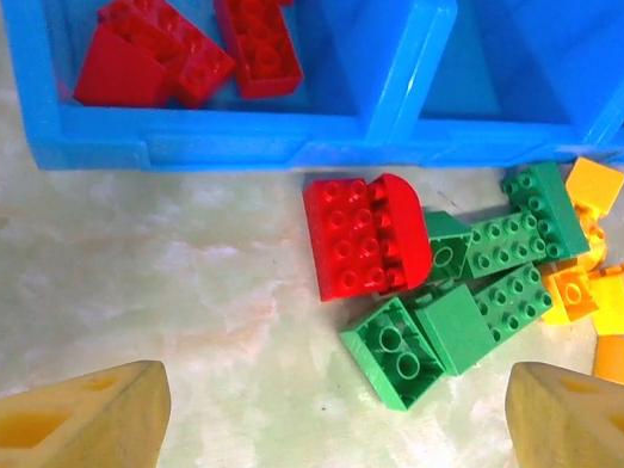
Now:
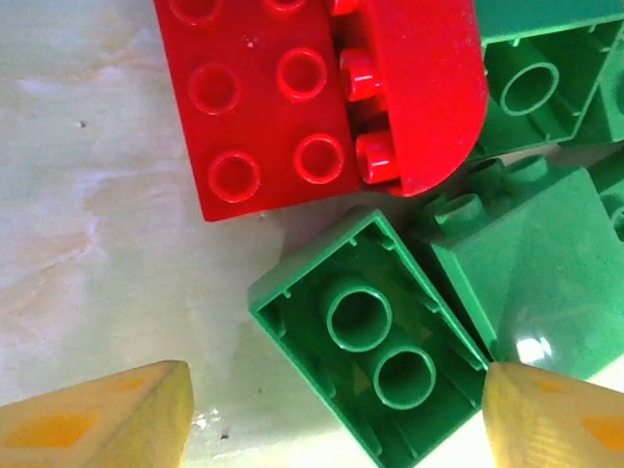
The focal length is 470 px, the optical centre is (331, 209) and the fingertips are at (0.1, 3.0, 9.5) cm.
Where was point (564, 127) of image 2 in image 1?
[456, 272]
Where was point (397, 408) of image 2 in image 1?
[405, 378]
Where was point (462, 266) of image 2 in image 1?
[428, 315]
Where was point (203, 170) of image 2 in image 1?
[337, 277]
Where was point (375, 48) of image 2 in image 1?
[396, 238]
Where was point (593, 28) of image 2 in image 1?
[462, 237]
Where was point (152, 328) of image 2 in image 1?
[294, 352]
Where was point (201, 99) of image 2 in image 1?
[339, 252]
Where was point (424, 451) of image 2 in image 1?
[417, 397]
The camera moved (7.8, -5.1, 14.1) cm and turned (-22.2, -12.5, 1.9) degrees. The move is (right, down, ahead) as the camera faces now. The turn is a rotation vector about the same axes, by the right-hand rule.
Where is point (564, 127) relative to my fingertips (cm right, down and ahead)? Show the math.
In image 1: (456, 272)
Lens distortion: small
Corrected for the turn = (456, 272) rotated by (22.2, 12.5, -1.9) degrees = (580, 77)
Disparity in y = 77 − 127 = -50 px
Pixels from centre = 77 − 209 = -132 px
Depth = (focal length × move down − pixels from centre × move ahead) / disparity = (470 × (-5.1) − (-132) × 14.1) / (-50) = (-2397 − (-1861.2)) / (-50) = -535.8 / (-50) = 10.7 cm
Right of the camera = (x − centre x) × depth / focal length = (564 − 331) × 10.7 / 470 = 5.3 cm
Down from the camera = (y − centre y) × depth / focal length = (127 − 209) × 10.7 / 470 = -1.9 cm
Offset = (right, down, depth) − fingertips = (5.3, -1.9, 10.7) − (0.1, 3.0, 9.5) = (5.2, -4.9, 1.2) cm
Between the fingers? no
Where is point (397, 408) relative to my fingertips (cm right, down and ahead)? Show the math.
In image 1: (405, 378)
Lens distortion: small
Corrected for the turn = (405, 378) rotated by (22.2, 12.5, -1.9) degrees = (512, 188)
Disparity in y = 188 − 408 = -220 px
Pixels from centre = 188 − 209 = -21 px
Depth = (focal length × move down − pixels from centre × move ahead) / disparity = (470 × (-5.1) − (-21) × 14.1) / (-220) = (-2397 − (-296.1)) / (-220) = -2100.9 / (-220) = 9.5 cm
Right of the camera = (x − centre x) × depth / focal length = (397 − 331) × 9.5 / 470 = 1.3 cm
Down from the camera = (y − centre y) × depth / focal length = (408 − 209) × 9.5 / 470 = 4.0 cm
Offset = (right, down, depth) − fingertips = (1.3, 4.0, 9.5) − (0.1, 3.0, 9.5) = (1.2, 1.0, 0.0) cm
Between the fingers? yes
